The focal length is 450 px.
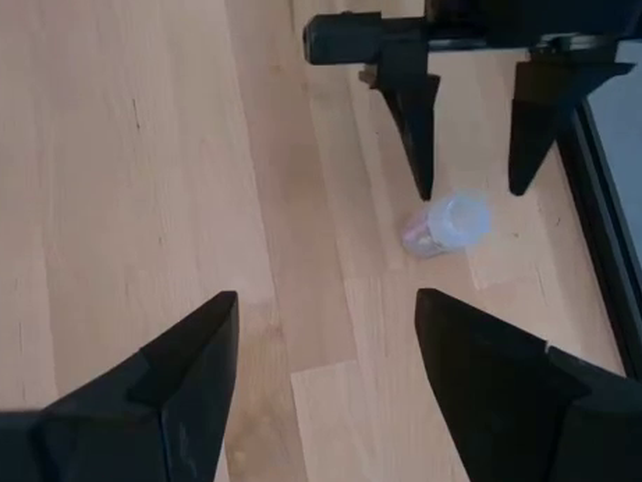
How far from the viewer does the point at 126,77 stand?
0.307 metres

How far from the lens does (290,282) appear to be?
1.000ft

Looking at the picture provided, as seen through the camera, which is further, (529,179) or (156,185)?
(156,185)

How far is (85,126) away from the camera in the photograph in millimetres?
295

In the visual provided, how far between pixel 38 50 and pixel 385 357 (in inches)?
12.52

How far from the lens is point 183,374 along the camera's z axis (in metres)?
0.066

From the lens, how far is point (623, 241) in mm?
344

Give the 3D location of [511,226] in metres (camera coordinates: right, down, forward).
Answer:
(0.142, -0.011, 0.348)

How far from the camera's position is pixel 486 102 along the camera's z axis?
0.365m

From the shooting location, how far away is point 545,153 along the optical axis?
0.253 metres

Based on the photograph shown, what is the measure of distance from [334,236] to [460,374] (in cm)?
23.2

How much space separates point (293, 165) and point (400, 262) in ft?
0.336

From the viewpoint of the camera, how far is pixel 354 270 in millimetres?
316

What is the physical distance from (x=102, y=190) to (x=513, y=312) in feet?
0.979

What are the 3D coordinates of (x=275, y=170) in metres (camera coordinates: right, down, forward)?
(-0.033, -0.050, 0.317)

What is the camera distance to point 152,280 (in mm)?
286

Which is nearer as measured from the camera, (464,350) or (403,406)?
(464,350)

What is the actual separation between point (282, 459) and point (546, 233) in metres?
0.251

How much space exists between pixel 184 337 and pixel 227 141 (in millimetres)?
254

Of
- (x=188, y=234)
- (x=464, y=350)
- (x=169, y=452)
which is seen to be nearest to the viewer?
(x=169, y=452)

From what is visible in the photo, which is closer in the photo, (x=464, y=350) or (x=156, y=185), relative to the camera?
(x=464, y=350)

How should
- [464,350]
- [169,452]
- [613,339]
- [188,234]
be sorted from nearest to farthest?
[169,452] < [464,350] < [188,234] < [613,339]

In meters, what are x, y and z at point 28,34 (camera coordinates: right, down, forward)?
(-0.204, -0.144, 0.298)
